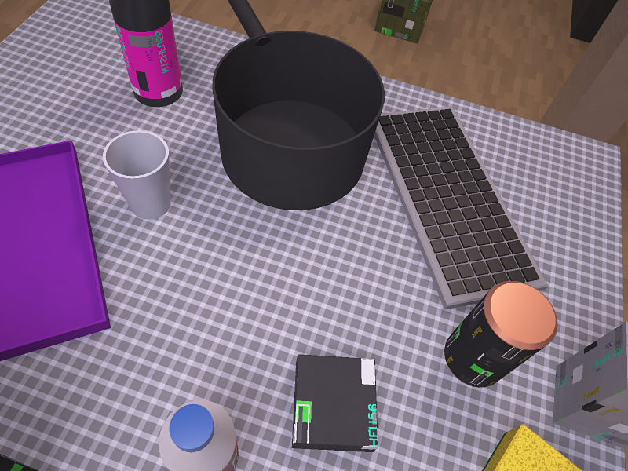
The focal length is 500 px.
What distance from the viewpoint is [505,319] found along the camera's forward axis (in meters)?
0.44

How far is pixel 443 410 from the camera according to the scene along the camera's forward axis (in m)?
0.51

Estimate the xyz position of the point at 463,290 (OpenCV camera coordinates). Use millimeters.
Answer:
(169, 63, 571)

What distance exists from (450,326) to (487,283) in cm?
6.8

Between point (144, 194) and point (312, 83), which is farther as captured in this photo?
point (312, 83)

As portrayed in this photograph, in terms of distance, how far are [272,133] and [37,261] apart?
32.8 cm

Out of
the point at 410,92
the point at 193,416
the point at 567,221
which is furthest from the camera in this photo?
the point at 410,92

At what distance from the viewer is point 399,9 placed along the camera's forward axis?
2.18 metres

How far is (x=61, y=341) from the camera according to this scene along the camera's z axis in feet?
1.68

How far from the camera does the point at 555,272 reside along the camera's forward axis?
61.6cm

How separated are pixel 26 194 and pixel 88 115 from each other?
0.469 feet

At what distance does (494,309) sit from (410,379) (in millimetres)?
133

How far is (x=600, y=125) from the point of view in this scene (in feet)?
5.14

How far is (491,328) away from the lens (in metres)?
0.44

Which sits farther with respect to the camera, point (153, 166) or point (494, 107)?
point (494, 107)

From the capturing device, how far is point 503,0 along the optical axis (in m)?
2.54

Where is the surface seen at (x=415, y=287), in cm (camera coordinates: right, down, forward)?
(11.8, 6.1, 58.6)
